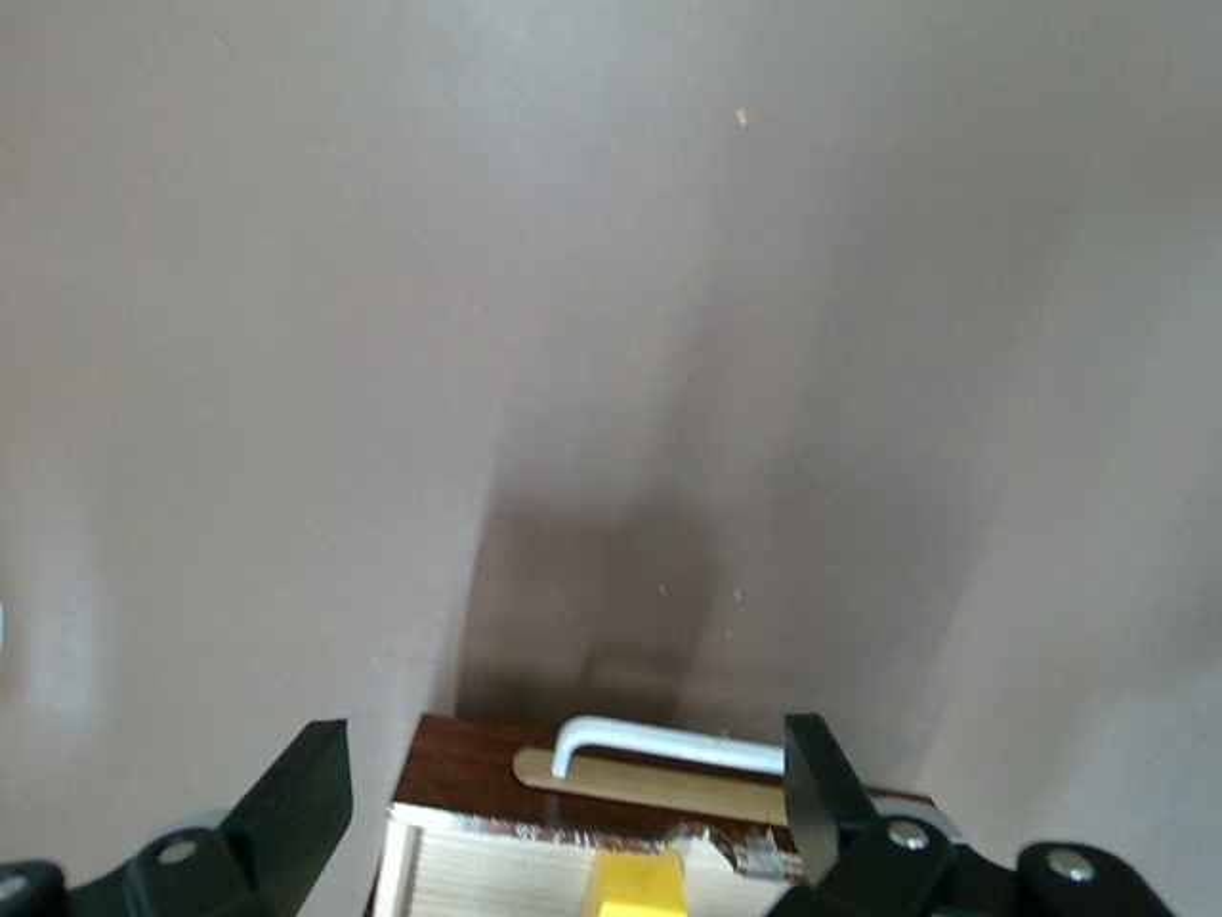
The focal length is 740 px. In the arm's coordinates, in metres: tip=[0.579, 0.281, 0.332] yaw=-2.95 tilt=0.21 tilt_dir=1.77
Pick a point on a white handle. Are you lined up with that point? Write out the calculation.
White handle: at (583, 730)
Going straight down, the gripper lands at: (591, 390)
Gap right in the picture ≈ -0.006 m
Gap up in the picture ≈ -0.152 m
Picture right, in the arm's axes = (cos(yaw), sin(yaw)) = (cos(-2.95), sin(-2.95)) = (-0.982, -0.190)
Picture up, in the arm's axes = (-sin(yaw), cos(yaw)) = (0.190, -0.982)
Move = gap right × picture right + gap up × picture up = -0.006 × (-0.982, -0.190) + (-0.152) × (0.190, -0.982) = (-0.023, 0.150) m
Target = tip + move = (0.579, 0.281) + (-0.023, 0.150) = (0.556, 0.431) m
Length of the move = √((-0.023)² + 0.150²) = 0.152 m
Lined up (within 0.02 m)? 0.152 ≥ 0.02, so no
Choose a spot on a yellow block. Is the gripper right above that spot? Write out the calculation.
Yellow block: at (631, 887)
Going straight down, the gripper lands at: (591, 390)
Gap right in the picture ≈ 0.019 m
Gap up in the picture ≈ -0.250 m
Picture right, in the arm's axes = (cos(yaw), sin(yaw)) = (cos(-2.95), sin(-2.95)) = (-0.982, -0.190)
Picture up, in the arm's axes = (-sin(yaw), cos(yaw)) = (0.190, -0.982)
Move = gap right × picture right + gap up × picture up = 0.019 × (-0.982, -0.190) + (-0.250) × (0.190, -0.982) = (-0.066, 0.242) m
Target = tip + move = (0.579, 0.281) + (-0.066, 0.242) = (0.513, 0.523) m
Length of the move = √((-0.066)² + 0.242²) = 0.251 m
Lined up (within 0.02 m)? 0.251 ≥ 0.02, so no
